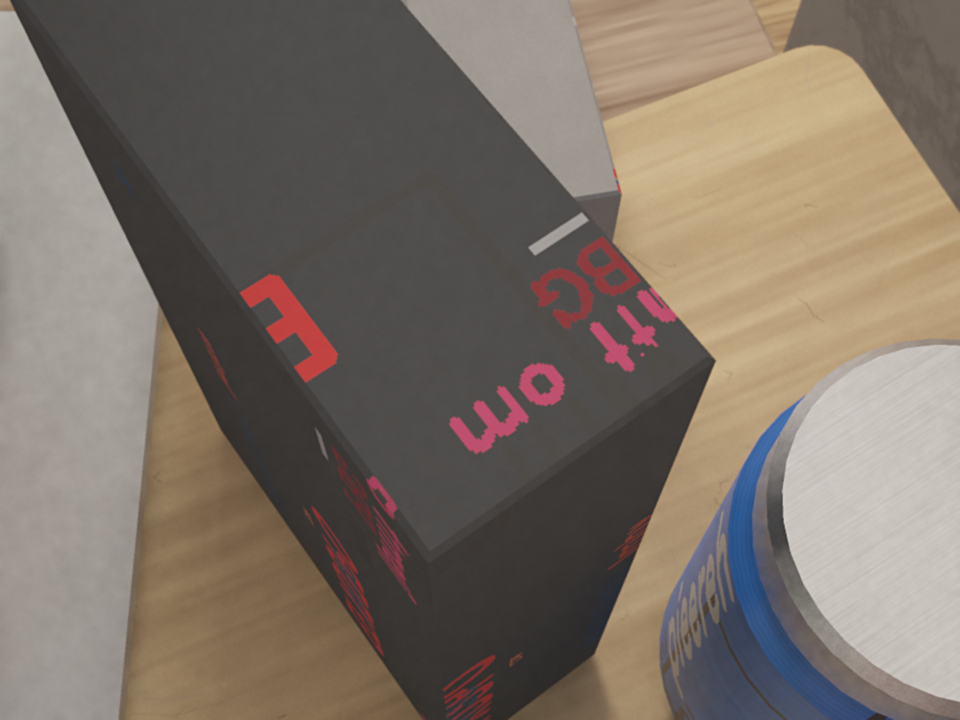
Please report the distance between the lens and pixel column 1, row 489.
I'd estimate 30.9 cm.

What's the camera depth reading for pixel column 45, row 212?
Pixel column 45, row 212 sits about 33.9 cm away.

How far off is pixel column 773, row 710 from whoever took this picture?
The depth is 22.1 cm.

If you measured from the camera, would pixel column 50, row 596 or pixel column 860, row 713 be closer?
pixel column 860, row 713

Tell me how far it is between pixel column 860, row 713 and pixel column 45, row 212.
Straight line: 23.6 cm.

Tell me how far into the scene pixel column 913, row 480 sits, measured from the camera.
Maybe 19.7 cm.

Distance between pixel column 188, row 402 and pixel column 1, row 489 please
Close to 4.7 cm.

